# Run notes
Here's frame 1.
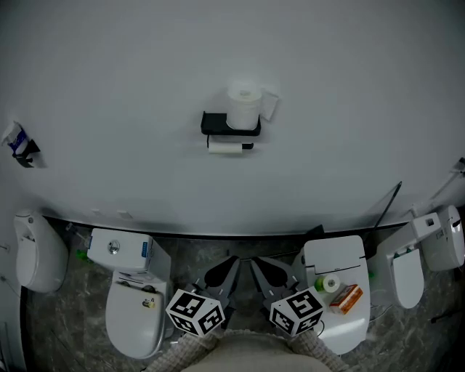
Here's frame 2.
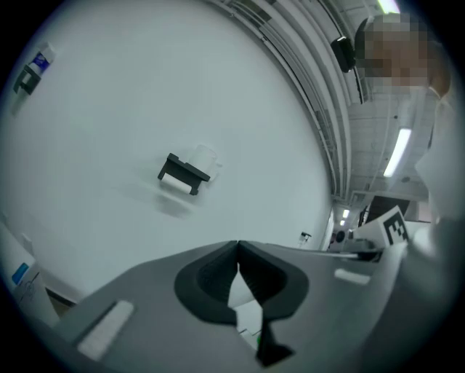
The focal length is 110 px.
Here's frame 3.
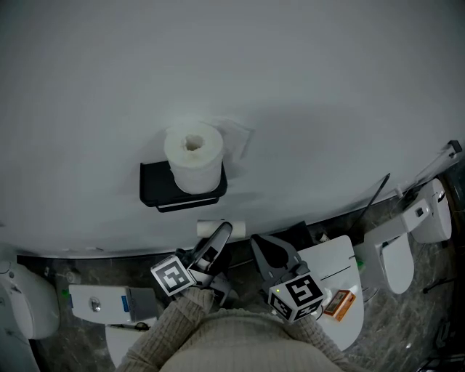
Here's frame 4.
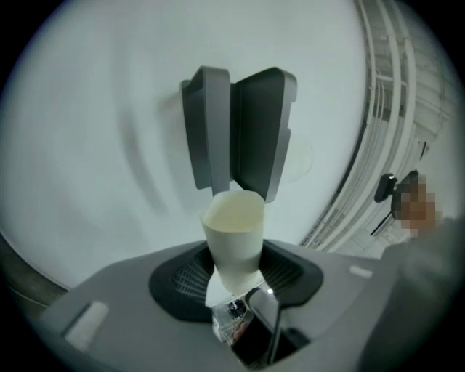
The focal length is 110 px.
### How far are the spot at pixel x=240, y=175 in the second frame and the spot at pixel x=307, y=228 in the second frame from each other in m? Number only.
1.527

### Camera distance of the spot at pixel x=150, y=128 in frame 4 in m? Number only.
0.113

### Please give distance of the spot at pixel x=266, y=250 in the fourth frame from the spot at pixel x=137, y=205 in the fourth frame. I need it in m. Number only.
0.206

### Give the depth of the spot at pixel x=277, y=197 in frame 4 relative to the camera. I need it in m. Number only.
0.333

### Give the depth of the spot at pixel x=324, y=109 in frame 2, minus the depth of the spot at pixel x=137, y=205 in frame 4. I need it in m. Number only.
0.829

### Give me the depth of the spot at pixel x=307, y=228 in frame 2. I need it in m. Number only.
1.421

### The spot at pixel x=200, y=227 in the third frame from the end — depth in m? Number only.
0.496

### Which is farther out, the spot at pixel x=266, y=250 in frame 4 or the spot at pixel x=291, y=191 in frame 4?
spot at pixel x=291, y=191 in frame 4

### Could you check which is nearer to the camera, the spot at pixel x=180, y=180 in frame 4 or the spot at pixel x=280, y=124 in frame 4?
spot at pixel x=280, y=124 in frame 4

